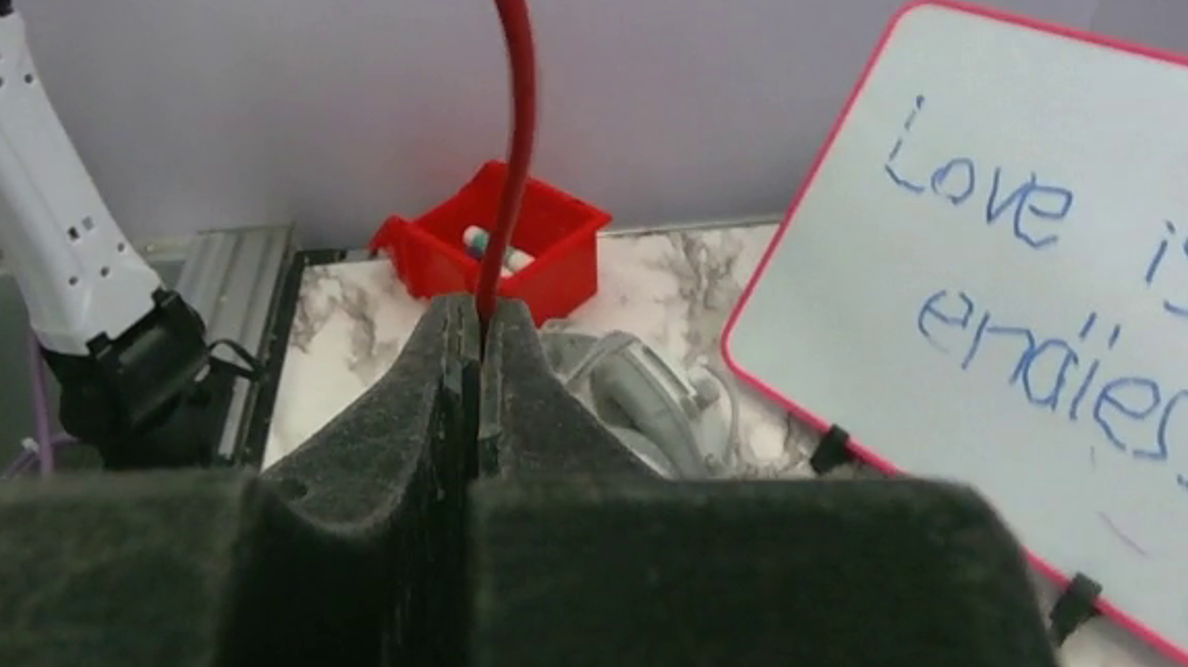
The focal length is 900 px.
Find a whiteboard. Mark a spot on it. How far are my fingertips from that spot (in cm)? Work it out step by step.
Where the fingertips would meet: at (487, 317), depth ~ 14.9 cm
Whiteboard: at (1072, 288), depth ~ 52.3 cm
Forward = object depth - fingertip depth = 52.3 - 14.9 = 37.4 cm
Right of the fingertips ~ 33.0 cm
Down from the fingertips ~ 3.2 cm
Straight-line distance = sqrt(forward**2 + right**2 + down**2) = sqrt(37.4**2 + 33.0**2 + 3.2**2) = 50.0 cm
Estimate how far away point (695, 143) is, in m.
0.84
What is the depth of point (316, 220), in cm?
86.3
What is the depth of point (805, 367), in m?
0.61
